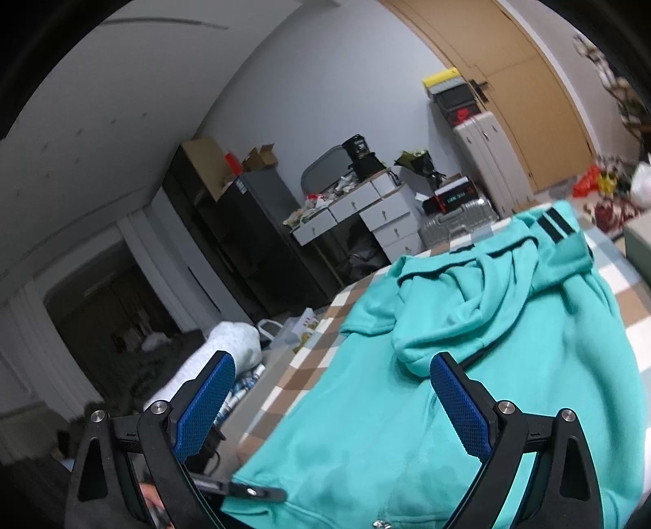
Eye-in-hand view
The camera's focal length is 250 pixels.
> Of the cluttered drawer desk at [366, 208] and the hoodie at [509, 387], which is a longer way from the camera?
The cluttered drawer desk
> Please report the distance between the lens and the spot at [311, 433]. Measure in meters. No need to be exact.
0.26 m
> If I'm looking through this camera, how far away is the spot at [451, 468] (meters)? No need to be exact.
0.14 m
> Work out how far the spot at [245, 161] is from the camera's viewpoint. Measure in meters. No need to be exact.
2.03 m
> Which one is more in the foreground, the spot at [215, 222] or the spot at [280, 384]?
The spot at [280, 384]
> Can you tell how far the spot at [372, 178] is from the camera (meters)? No need to be exact.
1.50 m
> Depth to the spot at [507, 283], please. Measure in meters. No need to be exact.
0.27 m
